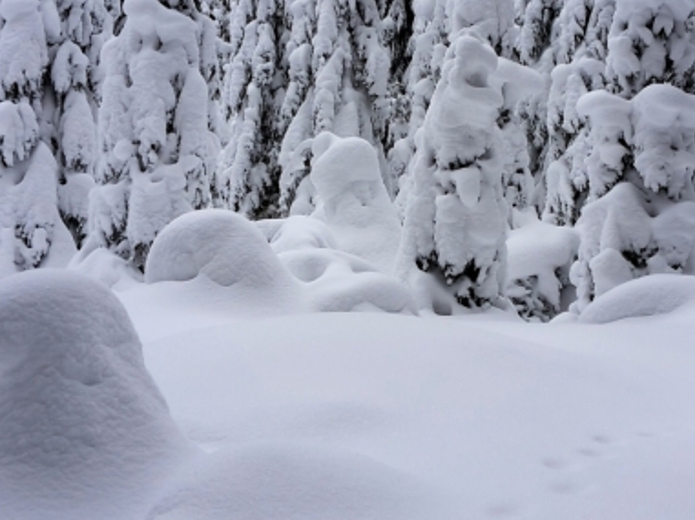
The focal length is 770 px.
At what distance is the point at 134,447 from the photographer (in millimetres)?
3300

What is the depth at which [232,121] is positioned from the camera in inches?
826

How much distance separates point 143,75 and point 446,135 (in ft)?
15.8

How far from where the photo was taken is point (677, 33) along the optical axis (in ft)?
36.5

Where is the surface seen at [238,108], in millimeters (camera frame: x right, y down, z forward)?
(-2889, -4042, 20563)

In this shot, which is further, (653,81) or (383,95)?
(383,95)

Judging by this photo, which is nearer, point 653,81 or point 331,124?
point 653,81

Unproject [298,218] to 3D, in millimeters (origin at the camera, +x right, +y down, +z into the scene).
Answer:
(-795, -704, 12775)

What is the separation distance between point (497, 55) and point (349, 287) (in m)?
4.19

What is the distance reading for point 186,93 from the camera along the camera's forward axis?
39.4 ft

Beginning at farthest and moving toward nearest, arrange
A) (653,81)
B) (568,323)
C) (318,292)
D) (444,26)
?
(444,26), (653,81), (568,323), (318,292)

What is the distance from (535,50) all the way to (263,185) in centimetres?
799

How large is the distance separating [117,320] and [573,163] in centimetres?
1374

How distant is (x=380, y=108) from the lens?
19109 mm

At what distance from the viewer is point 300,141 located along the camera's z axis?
18.5 m

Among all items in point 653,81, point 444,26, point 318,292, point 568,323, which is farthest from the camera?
point 444,26

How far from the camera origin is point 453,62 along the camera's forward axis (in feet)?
32.6

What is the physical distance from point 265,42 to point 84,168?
8.15m

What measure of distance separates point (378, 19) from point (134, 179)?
9.17 metres

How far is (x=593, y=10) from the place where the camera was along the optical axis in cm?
1591

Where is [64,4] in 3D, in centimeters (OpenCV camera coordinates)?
(-460, -418, 1274)

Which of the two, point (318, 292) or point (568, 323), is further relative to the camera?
point (568, 323)

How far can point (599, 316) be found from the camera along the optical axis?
30.1 ft
